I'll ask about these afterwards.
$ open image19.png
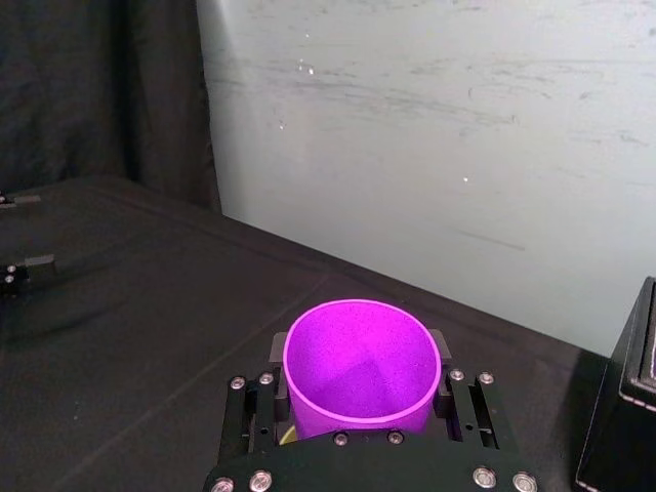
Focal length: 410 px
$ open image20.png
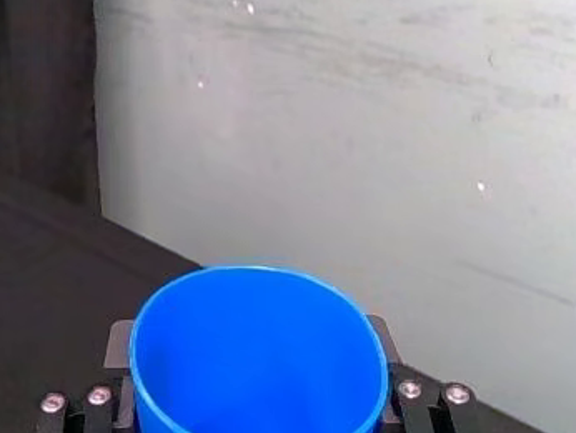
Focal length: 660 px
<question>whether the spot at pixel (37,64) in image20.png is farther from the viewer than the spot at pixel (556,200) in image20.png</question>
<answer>Yep.</answer>
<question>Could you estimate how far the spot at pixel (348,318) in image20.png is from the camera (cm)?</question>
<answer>About 17.7 centimetres from the camera.</answer>
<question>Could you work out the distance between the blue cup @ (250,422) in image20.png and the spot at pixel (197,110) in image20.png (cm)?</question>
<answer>I'd say 74.4 centimetres.</answer>
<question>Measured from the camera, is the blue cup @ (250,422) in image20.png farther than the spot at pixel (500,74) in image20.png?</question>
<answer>Nope.</answer>
